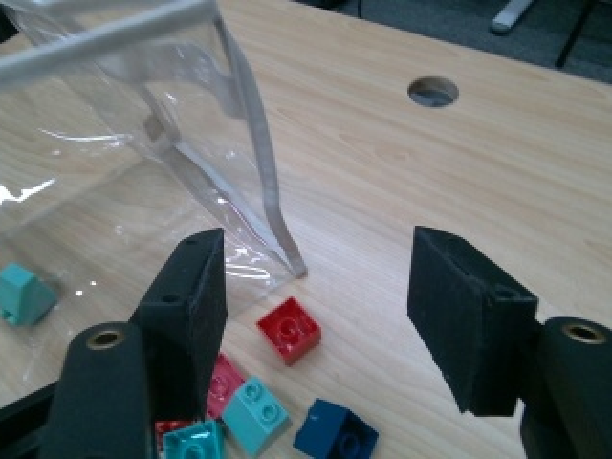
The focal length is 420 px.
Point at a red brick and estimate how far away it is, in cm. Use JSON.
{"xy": [291, 331], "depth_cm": 28.0}
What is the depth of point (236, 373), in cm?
27.1
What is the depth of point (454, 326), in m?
0.079
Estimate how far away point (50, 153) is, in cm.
42.9
